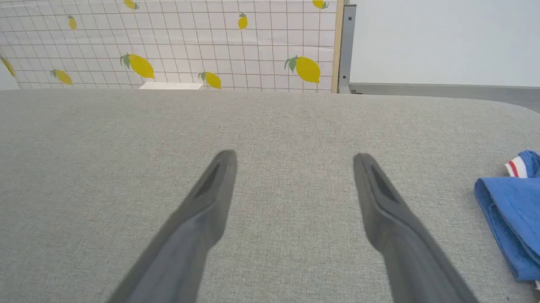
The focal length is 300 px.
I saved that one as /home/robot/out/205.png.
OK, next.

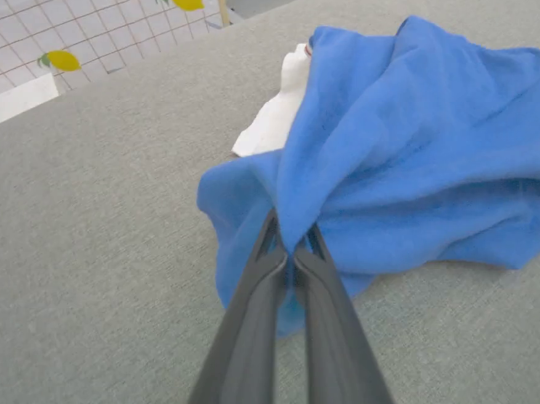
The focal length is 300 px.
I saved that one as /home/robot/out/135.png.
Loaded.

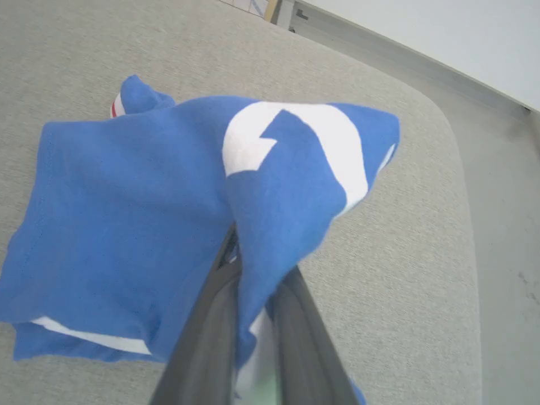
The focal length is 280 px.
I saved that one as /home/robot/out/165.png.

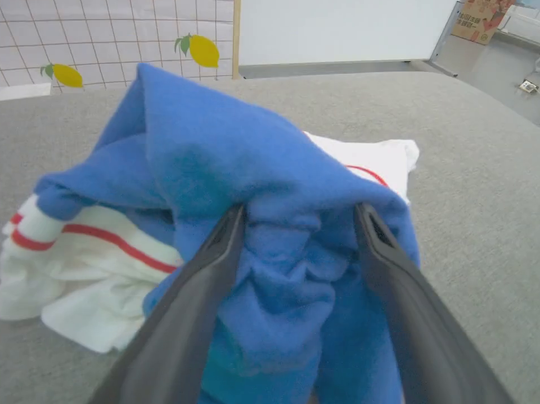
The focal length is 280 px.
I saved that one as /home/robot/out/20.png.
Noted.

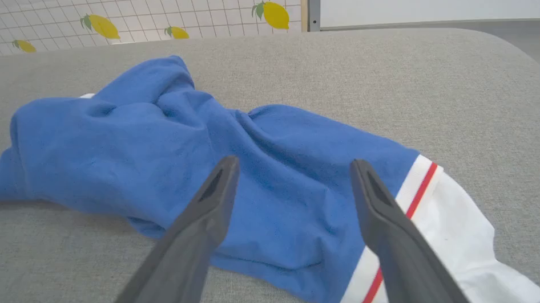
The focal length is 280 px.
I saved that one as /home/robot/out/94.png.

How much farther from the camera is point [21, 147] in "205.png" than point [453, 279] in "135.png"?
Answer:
0.153 metres
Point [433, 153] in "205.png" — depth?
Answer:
Roughly 0.334 metres
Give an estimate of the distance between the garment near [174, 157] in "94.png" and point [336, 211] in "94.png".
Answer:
Roughly 0.117 metres
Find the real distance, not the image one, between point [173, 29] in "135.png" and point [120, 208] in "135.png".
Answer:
Roughly 0.710 metres
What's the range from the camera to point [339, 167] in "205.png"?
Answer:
Roughly 0.319 metres
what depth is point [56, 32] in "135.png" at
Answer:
Roughly 0.621 metres
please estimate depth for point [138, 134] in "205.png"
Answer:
Roughly 0.369 metres
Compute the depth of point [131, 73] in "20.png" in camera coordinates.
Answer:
Roughly 0.688 metres
